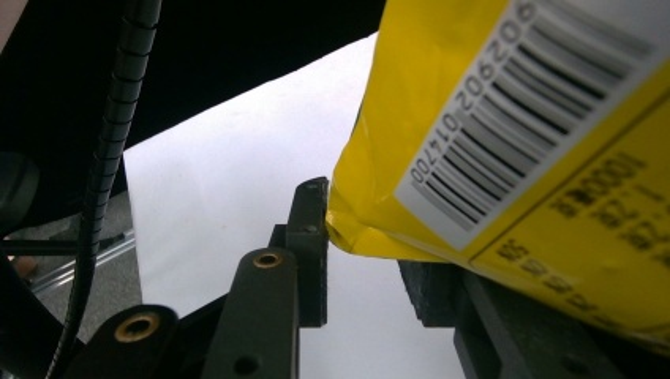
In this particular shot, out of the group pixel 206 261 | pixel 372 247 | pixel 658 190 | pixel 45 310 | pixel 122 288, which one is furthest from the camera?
pixel 122 288

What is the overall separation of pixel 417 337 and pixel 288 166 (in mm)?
177

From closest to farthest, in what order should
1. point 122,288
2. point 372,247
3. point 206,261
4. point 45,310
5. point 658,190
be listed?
point 658,190
point 372,247
point 206,261
point 45,310
point 122,288

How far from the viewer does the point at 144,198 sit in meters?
0.326

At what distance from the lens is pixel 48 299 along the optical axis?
110.7cm

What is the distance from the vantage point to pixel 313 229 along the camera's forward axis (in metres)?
0.083

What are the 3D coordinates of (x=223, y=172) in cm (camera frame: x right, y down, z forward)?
(-10.4, -1.5, 32.2)

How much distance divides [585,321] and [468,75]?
45 millimetres

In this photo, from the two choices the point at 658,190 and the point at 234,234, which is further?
the point at 234,234

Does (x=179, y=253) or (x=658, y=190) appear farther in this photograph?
(x=179, y=253)

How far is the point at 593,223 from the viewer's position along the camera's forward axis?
50 mm

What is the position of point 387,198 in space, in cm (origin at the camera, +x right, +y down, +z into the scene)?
(1.0, 0.2, 6.6)

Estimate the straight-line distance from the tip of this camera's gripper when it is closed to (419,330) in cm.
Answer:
11.8

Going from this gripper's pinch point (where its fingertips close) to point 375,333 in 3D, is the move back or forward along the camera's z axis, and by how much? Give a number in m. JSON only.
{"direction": "forward", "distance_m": 0.087}

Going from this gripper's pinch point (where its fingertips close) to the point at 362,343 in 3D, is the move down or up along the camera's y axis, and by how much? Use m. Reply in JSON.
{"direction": "down", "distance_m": 0.083}

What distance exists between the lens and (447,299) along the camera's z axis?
3.15 inches

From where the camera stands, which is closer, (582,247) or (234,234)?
(582,247)

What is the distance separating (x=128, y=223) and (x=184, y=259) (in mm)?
1195

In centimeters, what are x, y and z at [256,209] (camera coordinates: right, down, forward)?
(-6.4, 1.7, 28.3)

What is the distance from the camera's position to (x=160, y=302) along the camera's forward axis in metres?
0.248

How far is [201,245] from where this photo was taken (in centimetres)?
27.3

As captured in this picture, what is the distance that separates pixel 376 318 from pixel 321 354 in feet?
0.126

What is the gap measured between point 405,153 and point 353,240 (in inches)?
1.07

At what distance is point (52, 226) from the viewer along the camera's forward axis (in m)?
1.237

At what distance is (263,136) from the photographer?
342 mm

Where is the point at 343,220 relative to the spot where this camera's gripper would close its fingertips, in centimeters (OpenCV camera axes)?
(-0.7, 0.1, -3.3)

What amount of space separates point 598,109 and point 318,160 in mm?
268
